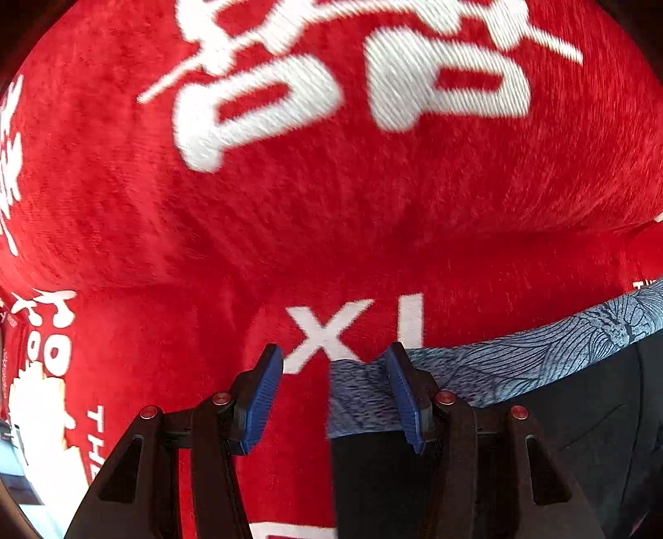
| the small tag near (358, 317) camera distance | Not in view. |
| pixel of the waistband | (539, 353) |
